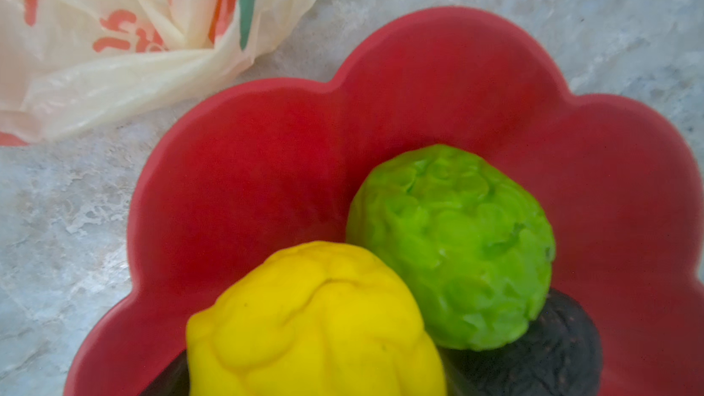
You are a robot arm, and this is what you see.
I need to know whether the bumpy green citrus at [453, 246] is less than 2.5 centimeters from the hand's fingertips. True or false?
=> False
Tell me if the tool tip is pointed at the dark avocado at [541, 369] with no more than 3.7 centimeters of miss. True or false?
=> False
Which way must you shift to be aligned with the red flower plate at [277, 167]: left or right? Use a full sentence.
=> Aligning the TCP with the red flower plate at [277, 167] requires a shift to the left.
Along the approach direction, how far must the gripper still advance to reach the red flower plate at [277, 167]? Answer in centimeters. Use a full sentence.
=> The axial distance from the jaws to the red flower plate at [277, 167] is 4.4 centimeters.
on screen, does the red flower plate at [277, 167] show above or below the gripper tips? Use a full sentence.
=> The red flower plate at [277, 167] appears above the gripper tips in the photo.
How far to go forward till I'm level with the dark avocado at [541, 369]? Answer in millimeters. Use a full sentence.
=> The approach-axis offset between the TCP and the dark avocado at [541, 369] is 11 millimeters.
